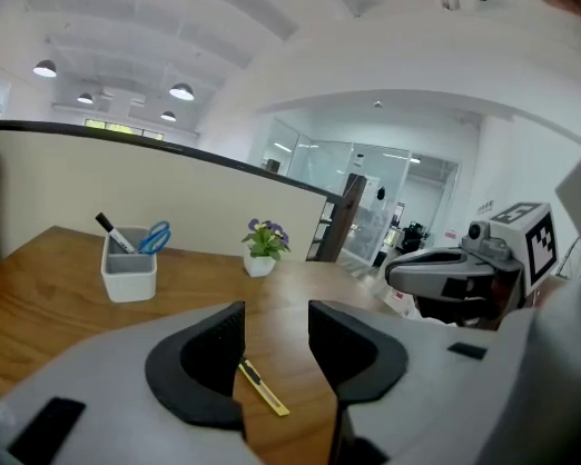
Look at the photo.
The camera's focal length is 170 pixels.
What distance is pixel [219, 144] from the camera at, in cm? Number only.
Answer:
384.9
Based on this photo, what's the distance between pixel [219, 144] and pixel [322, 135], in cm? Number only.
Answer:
268.6
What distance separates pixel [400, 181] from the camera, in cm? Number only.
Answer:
285.0
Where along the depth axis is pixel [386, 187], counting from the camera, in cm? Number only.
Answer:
303.0
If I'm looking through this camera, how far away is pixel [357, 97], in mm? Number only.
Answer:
1477
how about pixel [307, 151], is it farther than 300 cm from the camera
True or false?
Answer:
true
